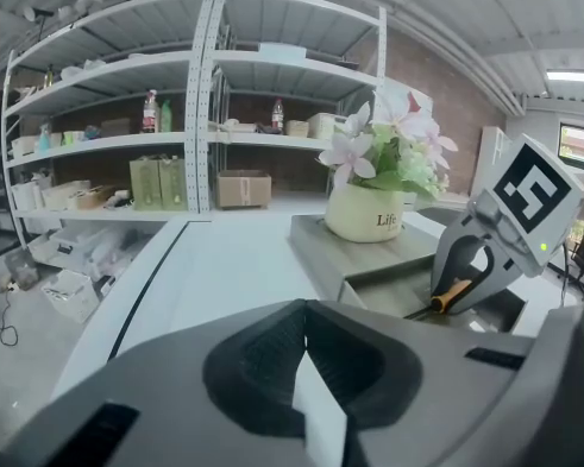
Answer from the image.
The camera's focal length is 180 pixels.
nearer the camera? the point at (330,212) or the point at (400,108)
The point at (400,108)
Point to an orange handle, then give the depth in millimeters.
(452,295), 168 mm
